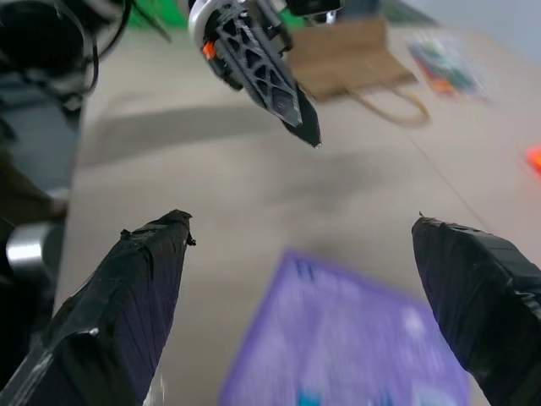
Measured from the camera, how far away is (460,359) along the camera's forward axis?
0.076m

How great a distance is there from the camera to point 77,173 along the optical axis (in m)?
0.320

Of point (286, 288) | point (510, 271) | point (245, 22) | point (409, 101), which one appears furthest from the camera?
point (409, 101)

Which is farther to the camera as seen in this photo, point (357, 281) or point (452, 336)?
point (357, 281)

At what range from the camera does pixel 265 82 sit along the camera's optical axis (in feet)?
0.627

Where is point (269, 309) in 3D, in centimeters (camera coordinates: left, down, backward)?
(-0.2, 7.5, -23.6)

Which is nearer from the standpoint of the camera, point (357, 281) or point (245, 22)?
point (245, 22)

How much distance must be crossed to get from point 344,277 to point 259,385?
0.327ft

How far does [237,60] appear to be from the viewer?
0.647ft

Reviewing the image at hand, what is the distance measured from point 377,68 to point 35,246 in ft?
1.609

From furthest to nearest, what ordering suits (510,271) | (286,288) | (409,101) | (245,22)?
(409,101) → (286,288) → (245,22) → (510,271)

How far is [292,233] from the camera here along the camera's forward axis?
282 millimetres

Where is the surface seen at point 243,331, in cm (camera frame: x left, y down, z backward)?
(1.5, 8.7, -22.4)

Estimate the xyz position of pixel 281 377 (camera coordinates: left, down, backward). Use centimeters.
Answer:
(-0.9, 10.8, -20.5)

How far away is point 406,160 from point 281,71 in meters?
0.225

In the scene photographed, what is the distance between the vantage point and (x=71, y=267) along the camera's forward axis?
25.2cm

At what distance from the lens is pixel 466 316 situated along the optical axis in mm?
74

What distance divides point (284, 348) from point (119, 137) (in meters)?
0.276

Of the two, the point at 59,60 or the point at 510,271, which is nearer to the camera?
the point at 510,271

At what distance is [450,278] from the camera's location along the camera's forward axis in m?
0.079

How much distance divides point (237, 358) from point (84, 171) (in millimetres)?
233

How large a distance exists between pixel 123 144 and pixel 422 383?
1.106ft

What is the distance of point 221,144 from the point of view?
1.161 feet
